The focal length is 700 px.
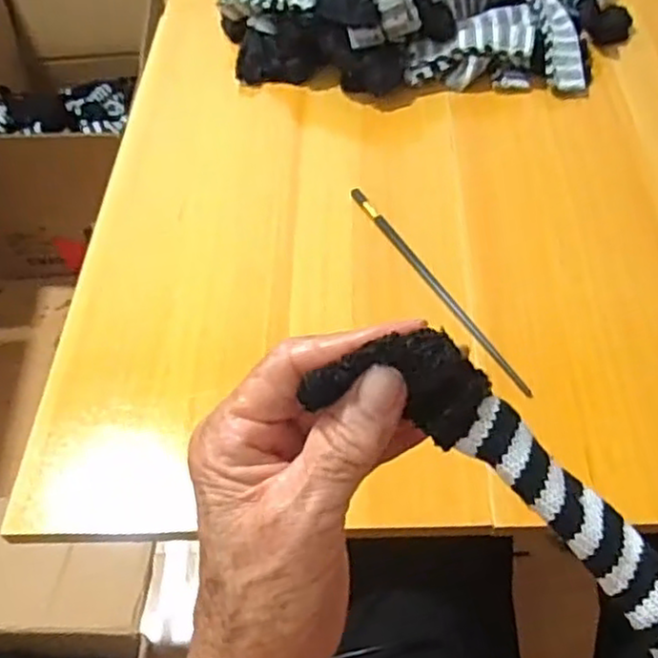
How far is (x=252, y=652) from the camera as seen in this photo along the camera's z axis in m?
0.216

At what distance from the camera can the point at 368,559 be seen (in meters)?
0.434

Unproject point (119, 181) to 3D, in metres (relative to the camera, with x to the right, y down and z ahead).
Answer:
(-0.177, -0.124, 0.627)

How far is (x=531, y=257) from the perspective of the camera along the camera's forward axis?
0.540 m

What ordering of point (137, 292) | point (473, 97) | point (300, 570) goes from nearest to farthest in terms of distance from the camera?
point (300, 570)
point (137, 292)
point (473, 97)

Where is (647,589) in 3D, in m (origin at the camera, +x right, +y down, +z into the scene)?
(0.103, 0.085, 0.214)

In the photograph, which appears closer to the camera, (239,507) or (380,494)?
(239,507)

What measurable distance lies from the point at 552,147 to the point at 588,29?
17.5 centimetres

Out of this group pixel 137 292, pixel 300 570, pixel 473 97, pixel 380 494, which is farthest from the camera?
pixel 473 97

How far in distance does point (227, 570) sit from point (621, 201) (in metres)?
0.486

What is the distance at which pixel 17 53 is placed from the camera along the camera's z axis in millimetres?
1470

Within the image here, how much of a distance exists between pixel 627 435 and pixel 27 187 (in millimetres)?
1047

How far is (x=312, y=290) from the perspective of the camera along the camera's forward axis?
1.774 ft

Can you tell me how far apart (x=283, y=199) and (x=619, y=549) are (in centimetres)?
45.0

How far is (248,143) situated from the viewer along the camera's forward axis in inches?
26.22

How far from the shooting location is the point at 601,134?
63.5 cm

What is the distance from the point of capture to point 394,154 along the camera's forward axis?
0.632 metres

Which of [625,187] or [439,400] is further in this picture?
[625,187]

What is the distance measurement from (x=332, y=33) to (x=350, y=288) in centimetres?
27.8

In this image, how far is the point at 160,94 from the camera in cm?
71.1

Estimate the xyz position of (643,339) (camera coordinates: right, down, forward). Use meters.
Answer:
(0.224, 0.007, 0.486)

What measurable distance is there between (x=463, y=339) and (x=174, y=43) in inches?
18.74

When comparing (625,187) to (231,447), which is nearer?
(231,447)
